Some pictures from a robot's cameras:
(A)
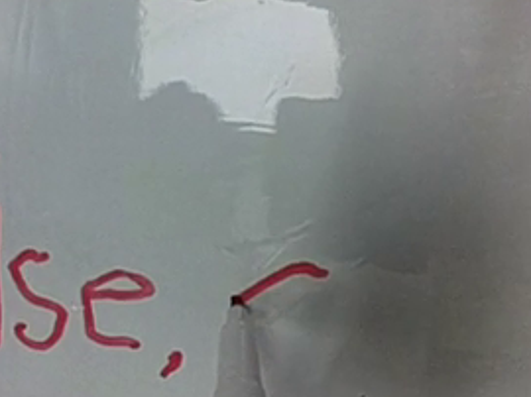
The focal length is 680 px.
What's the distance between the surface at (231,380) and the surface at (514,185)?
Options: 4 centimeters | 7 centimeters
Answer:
7 centimeters
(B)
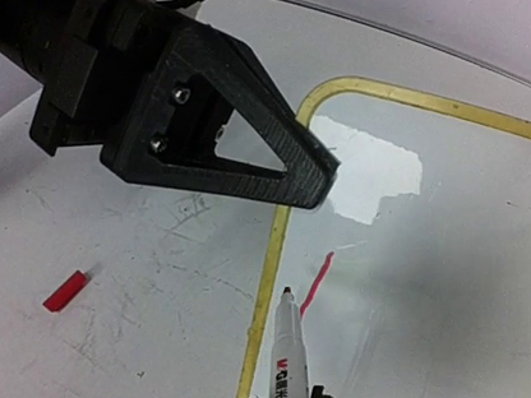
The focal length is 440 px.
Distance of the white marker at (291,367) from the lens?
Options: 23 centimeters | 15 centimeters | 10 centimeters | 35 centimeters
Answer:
10 centimeters
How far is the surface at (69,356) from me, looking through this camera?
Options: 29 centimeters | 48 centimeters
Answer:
29 centimeters
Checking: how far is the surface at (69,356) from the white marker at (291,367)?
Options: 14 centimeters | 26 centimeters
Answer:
26 centimeters
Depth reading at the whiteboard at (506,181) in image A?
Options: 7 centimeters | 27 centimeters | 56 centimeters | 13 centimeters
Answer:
13 centimeters
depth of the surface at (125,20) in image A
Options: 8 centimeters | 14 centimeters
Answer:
14 centimeters
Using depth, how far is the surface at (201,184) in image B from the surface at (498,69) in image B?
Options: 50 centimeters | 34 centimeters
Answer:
50 centimeters
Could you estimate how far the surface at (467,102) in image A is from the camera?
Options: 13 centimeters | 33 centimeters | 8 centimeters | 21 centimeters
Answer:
13 centimeters
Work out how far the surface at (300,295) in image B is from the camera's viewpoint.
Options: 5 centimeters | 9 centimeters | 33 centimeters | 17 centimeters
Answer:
17 centimeters
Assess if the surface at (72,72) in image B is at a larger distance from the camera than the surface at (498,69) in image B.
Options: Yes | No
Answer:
No
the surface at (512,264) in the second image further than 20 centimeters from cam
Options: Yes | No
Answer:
No
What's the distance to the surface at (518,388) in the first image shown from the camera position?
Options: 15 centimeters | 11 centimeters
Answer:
15 centimeters
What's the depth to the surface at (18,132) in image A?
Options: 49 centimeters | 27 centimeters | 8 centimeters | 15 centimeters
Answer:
15 centimeters
